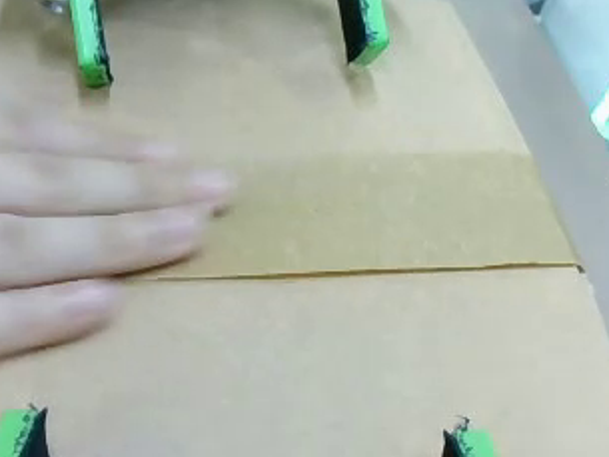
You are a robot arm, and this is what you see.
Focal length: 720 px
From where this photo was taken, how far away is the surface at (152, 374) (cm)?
15.7 centimeters

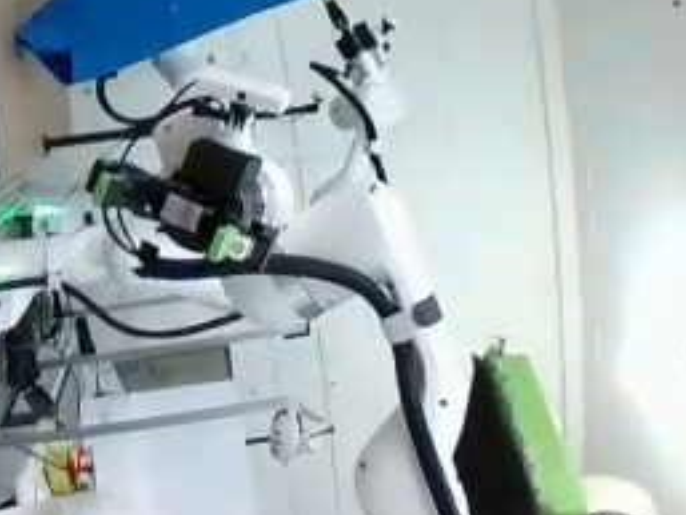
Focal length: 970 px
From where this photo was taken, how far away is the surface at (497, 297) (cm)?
397.3 centimeters

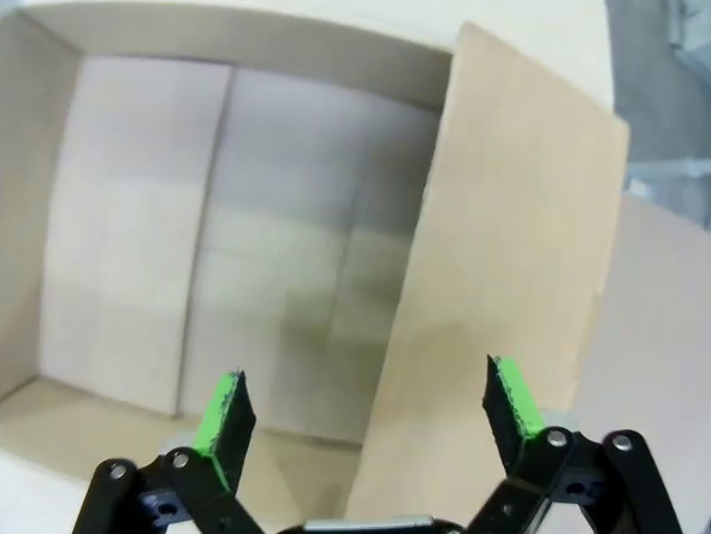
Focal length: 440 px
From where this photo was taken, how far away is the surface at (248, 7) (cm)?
17.3 centimeters

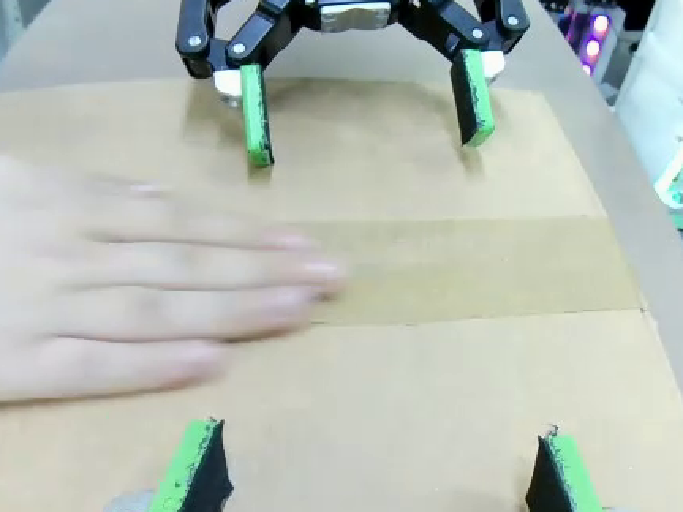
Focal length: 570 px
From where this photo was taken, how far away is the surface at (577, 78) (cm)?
51.2 centimeters

